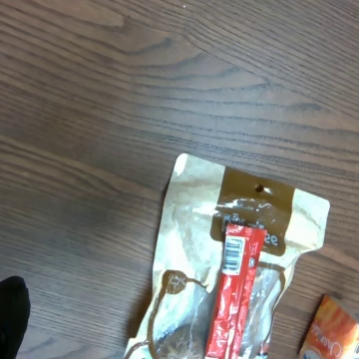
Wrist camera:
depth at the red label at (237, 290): 10.6 inches.
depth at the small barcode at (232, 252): 10.3 inches.
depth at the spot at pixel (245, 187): 11.1 inches.
